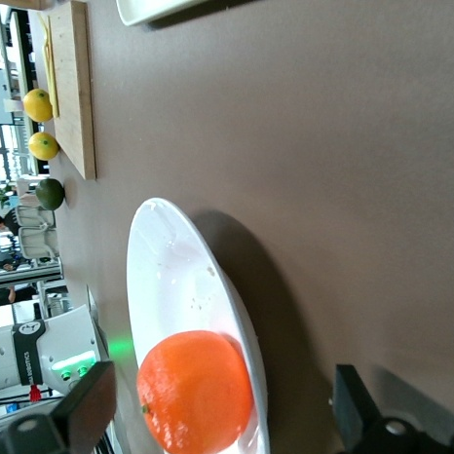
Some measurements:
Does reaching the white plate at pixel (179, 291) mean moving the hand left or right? Left
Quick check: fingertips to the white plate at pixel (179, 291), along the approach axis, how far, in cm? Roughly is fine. 12 cm
